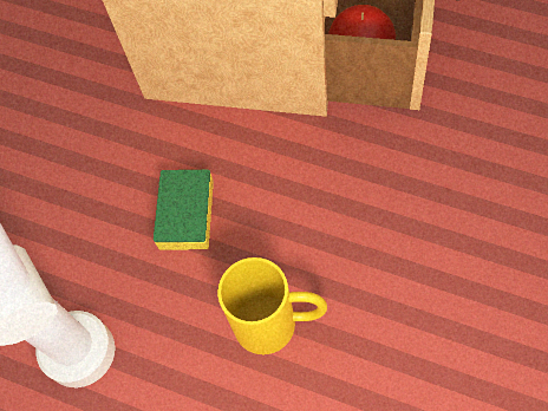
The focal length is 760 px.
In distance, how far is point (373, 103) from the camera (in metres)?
0.928

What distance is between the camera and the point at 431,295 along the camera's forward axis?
831mm

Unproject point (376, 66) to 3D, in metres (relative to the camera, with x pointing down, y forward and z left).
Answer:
(-0.159, 0.860, -0.117)

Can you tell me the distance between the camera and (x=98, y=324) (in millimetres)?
815

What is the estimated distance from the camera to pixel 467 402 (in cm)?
77.9

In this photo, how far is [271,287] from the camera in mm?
813

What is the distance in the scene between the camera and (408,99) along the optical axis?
909mm

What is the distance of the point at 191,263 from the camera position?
87.3 centimetres

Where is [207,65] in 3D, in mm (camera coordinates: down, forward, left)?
(-163, 886, 78)

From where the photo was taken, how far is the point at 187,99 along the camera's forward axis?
3.157 feet

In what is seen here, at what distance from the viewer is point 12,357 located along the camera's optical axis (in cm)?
84.4
